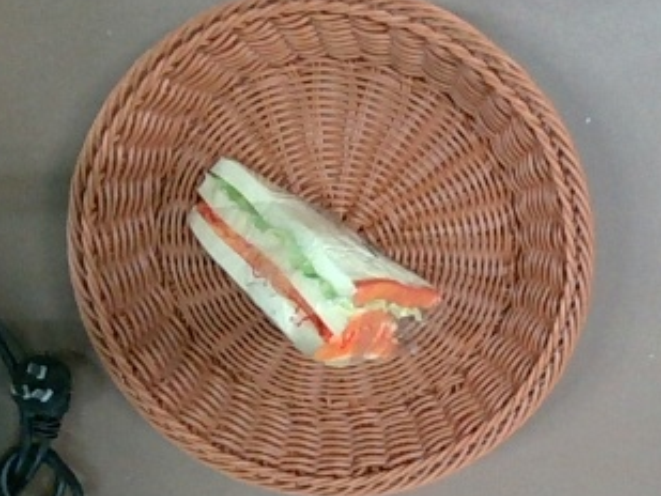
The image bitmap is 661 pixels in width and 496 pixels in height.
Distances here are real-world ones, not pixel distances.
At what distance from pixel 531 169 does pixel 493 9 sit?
3.83 inches

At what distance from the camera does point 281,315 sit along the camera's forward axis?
41.4 cm

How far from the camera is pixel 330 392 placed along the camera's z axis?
1.730ft

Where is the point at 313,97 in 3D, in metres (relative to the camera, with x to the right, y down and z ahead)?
(-0.009, -0.086, 0.486)

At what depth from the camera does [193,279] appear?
0.523 m

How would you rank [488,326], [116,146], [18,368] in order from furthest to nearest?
[18,368], [488,326], [116,146]

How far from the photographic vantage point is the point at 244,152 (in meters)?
0.497

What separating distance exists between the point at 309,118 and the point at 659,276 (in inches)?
9.28

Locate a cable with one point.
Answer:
(33, 452)

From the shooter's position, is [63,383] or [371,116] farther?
[63,383]

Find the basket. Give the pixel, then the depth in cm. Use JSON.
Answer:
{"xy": [460, 90], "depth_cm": 46.4}

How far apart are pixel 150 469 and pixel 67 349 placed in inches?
3.84

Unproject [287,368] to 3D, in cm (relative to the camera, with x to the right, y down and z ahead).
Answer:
(-2.6, 7.7, 52.8)

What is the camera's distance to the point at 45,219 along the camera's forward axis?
53.8 cm

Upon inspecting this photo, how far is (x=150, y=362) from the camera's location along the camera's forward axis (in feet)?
1.661

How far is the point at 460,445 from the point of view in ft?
1.574

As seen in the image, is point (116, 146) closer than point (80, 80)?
Yes

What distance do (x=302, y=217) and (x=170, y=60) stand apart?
107 mm

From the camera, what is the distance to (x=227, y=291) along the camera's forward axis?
1.704ft
